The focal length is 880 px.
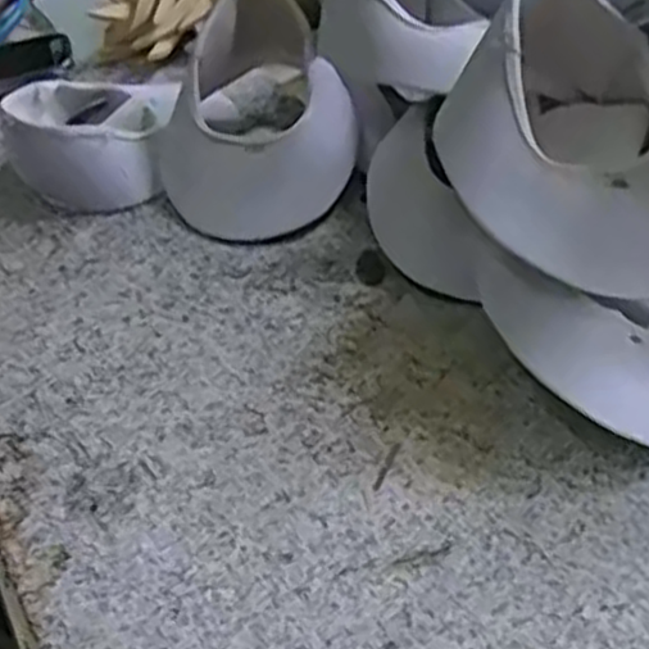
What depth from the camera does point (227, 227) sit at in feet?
1.787

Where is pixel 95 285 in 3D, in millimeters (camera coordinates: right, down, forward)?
(-134, -21, 520)

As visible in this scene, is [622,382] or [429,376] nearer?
[622,382]

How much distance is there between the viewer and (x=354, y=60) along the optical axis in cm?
55.3

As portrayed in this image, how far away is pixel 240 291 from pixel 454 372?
0.134 metres

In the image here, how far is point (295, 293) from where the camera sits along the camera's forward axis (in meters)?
0.505

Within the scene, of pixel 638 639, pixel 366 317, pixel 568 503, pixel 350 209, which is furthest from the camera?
pixel 350 209

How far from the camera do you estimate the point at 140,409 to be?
0.445m

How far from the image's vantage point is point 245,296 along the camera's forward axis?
19.89 inches

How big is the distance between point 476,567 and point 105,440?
0.627ft

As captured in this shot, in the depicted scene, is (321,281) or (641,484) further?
(321,281)

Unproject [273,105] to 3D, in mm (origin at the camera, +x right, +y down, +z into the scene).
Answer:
(-36, -150, 653)

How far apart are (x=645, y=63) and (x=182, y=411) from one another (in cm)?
27.8

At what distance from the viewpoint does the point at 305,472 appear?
0.411 metres

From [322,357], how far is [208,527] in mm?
119

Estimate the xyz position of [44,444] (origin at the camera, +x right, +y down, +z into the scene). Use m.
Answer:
(-0.141, 0.060, 0.432)

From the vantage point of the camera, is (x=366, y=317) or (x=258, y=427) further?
(x=366, y=317)

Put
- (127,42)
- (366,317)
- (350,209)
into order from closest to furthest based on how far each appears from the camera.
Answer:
(366,317) → (350,209) → (127,42)

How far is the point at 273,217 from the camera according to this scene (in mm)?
543

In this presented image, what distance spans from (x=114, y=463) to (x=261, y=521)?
81 millimetres

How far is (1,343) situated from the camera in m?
0.487

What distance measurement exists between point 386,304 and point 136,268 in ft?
0.492

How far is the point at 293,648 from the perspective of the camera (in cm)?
34.3
